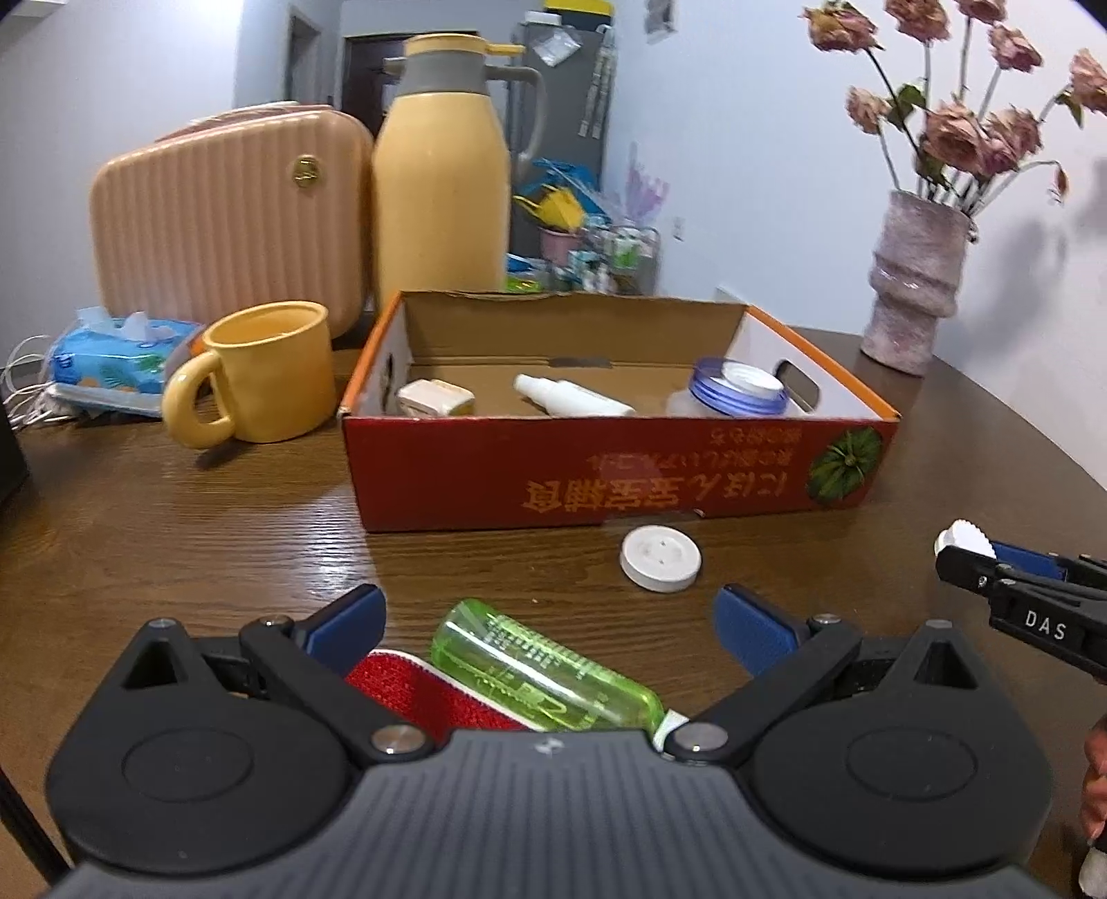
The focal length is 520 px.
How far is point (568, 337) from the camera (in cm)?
45.5
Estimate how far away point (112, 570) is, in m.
0.21
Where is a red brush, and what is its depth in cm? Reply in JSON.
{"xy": [401, 682], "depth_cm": 16.2}
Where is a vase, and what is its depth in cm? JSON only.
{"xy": [924, 238], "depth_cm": 47.8}
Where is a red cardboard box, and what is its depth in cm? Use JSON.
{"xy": [501, 466], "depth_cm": 24.9}
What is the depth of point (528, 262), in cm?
278.8
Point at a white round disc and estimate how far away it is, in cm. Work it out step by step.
Position in the image: (663, 560)
Edge pixels: (620, 551), (700, 567)
Span in the image = sqrt((700 - 620)^2 + (567 - 551)^2) = 82 px
True span: about 4.1 cm
Distance from the camera = focal length * true span / span in the image = 520 * 4.1 / 82 = 26.0 cm
